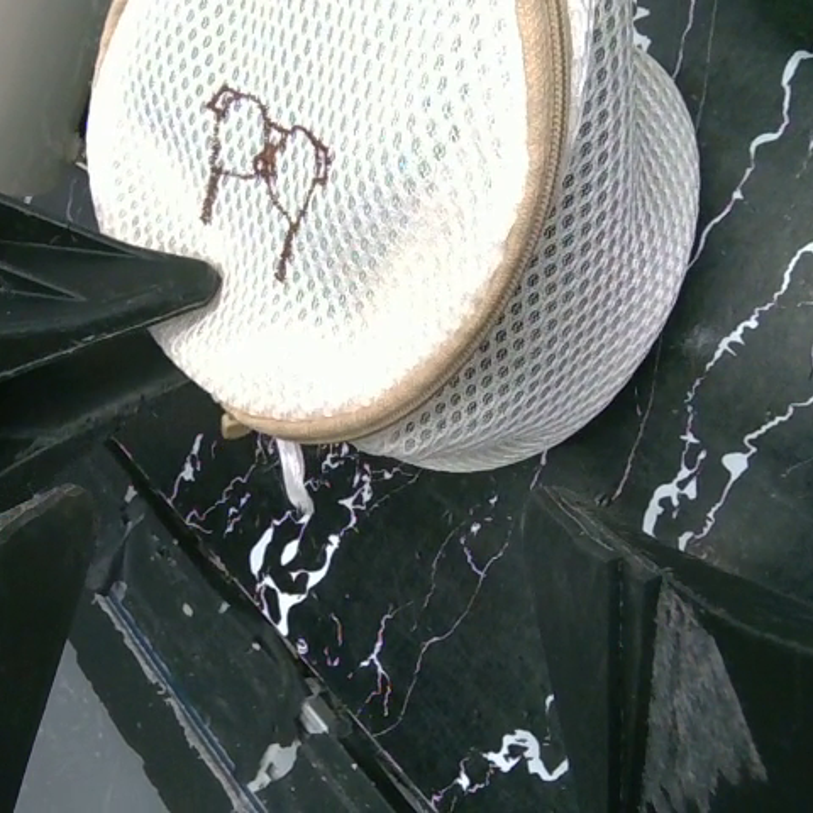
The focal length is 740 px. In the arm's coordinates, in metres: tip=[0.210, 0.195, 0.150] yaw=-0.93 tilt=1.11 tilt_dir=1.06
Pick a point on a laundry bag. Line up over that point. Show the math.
Laundry bag: pixel (417, 161)
Going straight down, the gripper lands at: (567, 485)
Error right in the image ≈ 0.013 m (as if seen from straight overhead; perspective puts the point's pixel left of the landing spot)
Error up in the image ≈ 0.075 m
Image right, in the arm's axes = (cos(yaw), sin(yaw)) = (cos(-0.93), sin(-0.93)) = (0.598, -0.802)
Image up, in the arm's axes = (-sin(yaw), cos(yaw)) = (0.802, 0.598)
Move = error right * image right + error up * image up = 0.013 * (0.598, -0.802) + 0.075 * (0.802, 0.598) = (0.068, 0.034) m
Target = tip + move = (0.210, 0.195) + (0.068, 0.034) = (0.278, 0.229) m
Distance to move = sqrt(0.068^2 + 0.034^2) = 0.076 m
Already lined up (within 0.02 m)? 0.076 >= 0.02, so no
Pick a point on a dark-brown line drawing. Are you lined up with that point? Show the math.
Dark-brown line drawing: pixel (278, 134)
Going straight down, the gripper lands at: (567, 485)
Error right in the image ≈ -0.026 m
Error up in the image ≈ 0.092 m
Image right, in the arm's axes = (cos(yaw), sin(yaw)) = (cos(-0.93), sin(-0.93)) = (0.598, -0.802)
Image up, in the arm's axes = (-sin(yaw), cos(yaw)) = (0.802, 0.598)
Move = error right * image right + error up * image up = -0.026 * (0.598, -0.802) + 0.092 * (0.802, 0.598) = (0.058, 0.076) m
Target = tip + move = (0.210, 0.195) + (0.058, 0.076) = (0.268, 0.271) m
Distance to move = sqrt(0.058^2 + 0.076^2) = 0.096 m
Lined up (within 0.02 m)? 0.096 >= 0.02, so no
